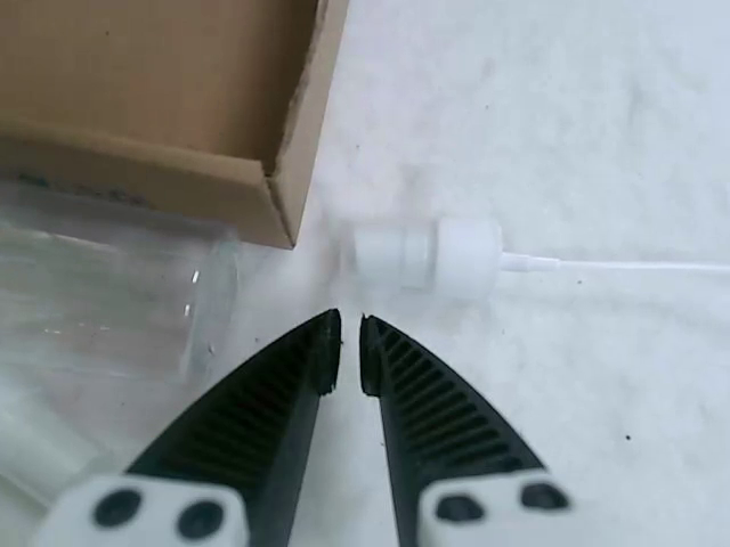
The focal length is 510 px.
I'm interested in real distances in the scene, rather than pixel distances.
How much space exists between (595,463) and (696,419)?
3.4cm

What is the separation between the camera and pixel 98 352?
14.9 centimetres

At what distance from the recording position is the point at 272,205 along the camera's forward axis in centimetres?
12.3

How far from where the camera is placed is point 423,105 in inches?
6.80

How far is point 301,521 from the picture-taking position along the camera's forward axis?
14.1 centimetres

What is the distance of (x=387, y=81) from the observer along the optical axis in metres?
0.174

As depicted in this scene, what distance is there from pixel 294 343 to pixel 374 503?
5.3 cm

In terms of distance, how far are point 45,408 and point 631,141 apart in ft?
0.647

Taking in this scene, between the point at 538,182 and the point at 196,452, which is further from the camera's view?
the point at 538,182

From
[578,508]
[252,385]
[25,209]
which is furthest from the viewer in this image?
[25,209]

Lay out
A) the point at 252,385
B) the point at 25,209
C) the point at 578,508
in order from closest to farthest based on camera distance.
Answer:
the point at 578,508 < the point at 252,385 < the point at 25,209

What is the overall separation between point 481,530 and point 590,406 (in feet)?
0.311

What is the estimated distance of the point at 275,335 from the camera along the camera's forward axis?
152 millimetres

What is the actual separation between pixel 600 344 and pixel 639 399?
0.019 metres

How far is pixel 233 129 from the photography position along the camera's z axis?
0.164 m

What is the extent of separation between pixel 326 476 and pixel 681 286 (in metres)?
0.123

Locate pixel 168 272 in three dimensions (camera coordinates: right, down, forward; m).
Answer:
(-0.062, 0.000, 0.153)

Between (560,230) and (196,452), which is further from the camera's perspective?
(560,230)

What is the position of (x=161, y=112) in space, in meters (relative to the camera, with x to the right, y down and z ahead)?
(-0.068, -0.052, 0.165)

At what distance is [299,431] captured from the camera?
0.108 m

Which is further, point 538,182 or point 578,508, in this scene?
point 538,182

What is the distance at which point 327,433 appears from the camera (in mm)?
147

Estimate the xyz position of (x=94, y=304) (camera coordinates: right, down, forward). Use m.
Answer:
(-0.083, 0.009, 0.152)
